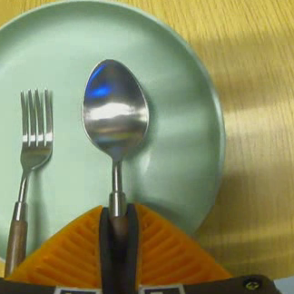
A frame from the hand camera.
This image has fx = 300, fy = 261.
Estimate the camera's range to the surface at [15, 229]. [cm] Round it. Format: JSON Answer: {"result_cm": 17}
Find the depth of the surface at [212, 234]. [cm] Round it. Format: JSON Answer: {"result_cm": 17}
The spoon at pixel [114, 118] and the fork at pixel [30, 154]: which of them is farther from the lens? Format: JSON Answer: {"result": "fork"}
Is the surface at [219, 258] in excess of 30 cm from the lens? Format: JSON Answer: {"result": false}
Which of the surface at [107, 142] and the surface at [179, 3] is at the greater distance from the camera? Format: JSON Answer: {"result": "surface at [179, 3]"}
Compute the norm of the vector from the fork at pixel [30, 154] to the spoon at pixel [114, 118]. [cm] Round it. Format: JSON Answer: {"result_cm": 7}
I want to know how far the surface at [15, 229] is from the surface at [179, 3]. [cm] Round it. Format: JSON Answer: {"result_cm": 21}
